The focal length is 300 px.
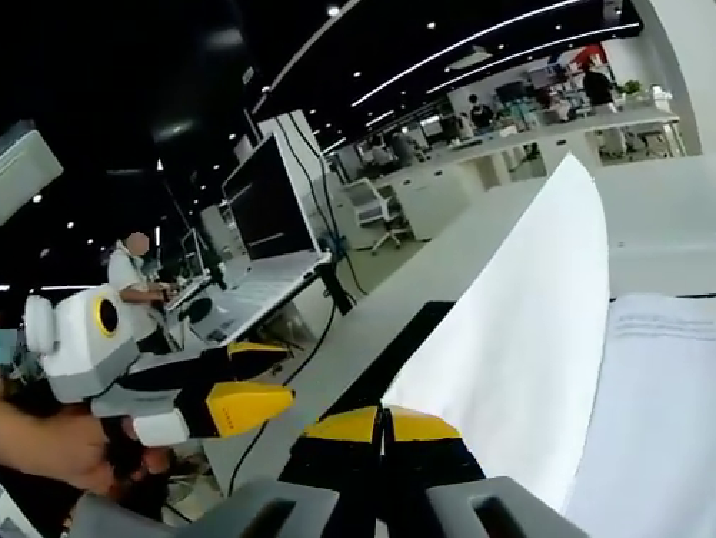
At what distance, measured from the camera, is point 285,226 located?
0.562 meters

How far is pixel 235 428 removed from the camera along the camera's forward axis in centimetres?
15.0

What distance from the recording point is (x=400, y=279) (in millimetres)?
647

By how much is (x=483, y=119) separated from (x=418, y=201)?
3585 mm

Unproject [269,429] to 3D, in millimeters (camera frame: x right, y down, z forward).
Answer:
(-128, 224, 368)

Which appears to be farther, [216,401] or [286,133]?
[286,133]

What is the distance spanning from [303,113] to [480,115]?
3.327 m

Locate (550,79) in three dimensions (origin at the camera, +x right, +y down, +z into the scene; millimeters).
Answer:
(2986, -3068, 3360)

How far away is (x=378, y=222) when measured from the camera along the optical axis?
11.194ft

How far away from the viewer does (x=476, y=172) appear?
2694mm

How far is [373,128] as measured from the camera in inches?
197.30

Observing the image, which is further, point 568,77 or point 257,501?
point 568,77

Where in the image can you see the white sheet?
(536, 316)

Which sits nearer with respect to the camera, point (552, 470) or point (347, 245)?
point (552, 470)

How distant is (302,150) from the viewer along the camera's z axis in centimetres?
449.1

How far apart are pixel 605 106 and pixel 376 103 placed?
385.7 centimetres

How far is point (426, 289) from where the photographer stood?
1.791ft

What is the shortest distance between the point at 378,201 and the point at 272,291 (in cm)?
283.4
